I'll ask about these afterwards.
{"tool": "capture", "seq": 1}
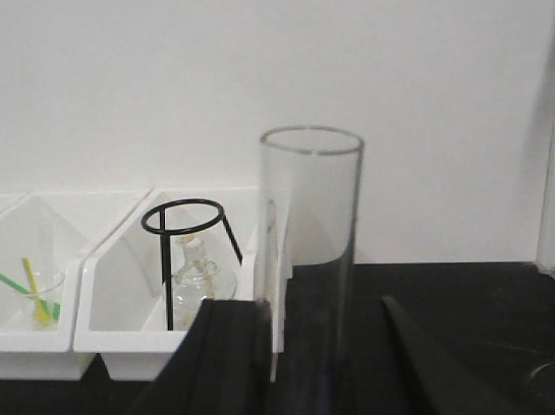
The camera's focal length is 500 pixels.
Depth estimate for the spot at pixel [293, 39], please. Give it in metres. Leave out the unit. 0.552
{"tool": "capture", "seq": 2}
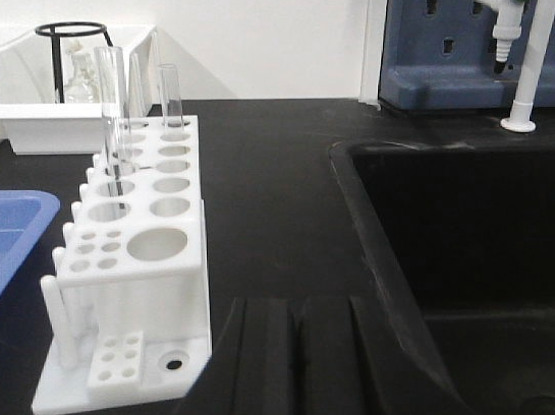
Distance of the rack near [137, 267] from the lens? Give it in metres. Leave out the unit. 0.255
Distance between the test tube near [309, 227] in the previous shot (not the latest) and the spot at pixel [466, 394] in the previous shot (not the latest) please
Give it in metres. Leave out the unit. 0.040
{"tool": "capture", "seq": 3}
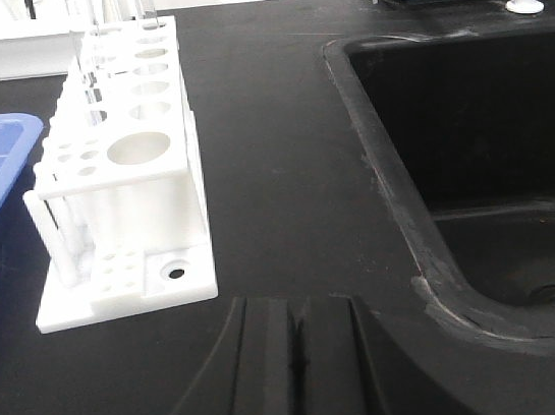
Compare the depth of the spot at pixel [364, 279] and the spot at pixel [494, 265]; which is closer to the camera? spot at pixel [364, 279]
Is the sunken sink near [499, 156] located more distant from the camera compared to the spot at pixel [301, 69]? yes
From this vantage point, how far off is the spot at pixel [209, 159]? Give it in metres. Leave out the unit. 0.420
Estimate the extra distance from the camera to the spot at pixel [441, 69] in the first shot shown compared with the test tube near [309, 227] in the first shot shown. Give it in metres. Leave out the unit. 0.450
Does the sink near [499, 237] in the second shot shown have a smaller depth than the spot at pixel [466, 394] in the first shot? no
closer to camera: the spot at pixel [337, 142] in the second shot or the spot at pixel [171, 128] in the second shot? spot at pixel [171, 128] in the second shot
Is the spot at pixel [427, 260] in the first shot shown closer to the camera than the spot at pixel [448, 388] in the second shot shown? no
